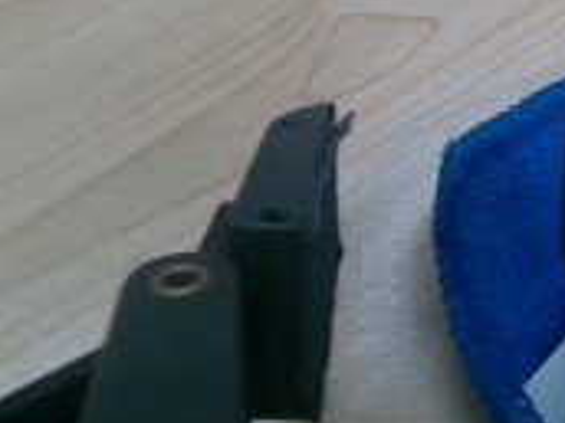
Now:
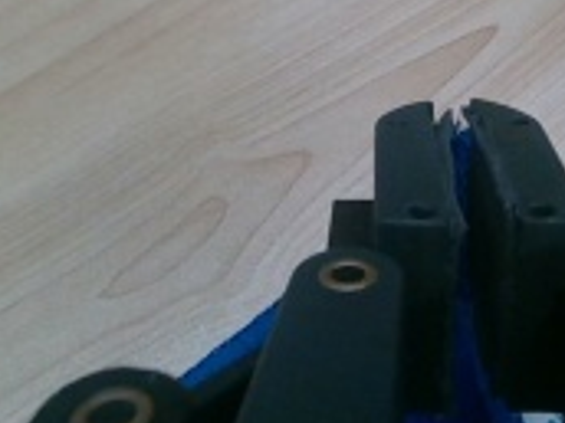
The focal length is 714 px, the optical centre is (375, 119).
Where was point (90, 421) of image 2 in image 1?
on the gripper
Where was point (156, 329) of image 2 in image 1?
out of view
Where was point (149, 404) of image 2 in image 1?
on the gripper
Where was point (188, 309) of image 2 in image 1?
out of view
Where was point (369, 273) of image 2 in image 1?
on the gripper
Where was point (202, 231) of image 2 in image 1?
out of view
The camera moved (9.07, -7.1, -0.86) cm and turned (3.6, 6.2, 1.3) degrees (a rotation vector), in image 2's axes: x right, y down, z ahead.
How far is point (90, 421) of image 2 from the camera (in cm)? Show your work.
In image 1: it moves with the camera, so can't triangulate
Depth ≈ 5.8 cm
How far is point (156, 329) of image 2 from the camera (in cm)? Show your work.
In image 1: out of view, so can't triangulate
Depth ≈ 16.5 cm
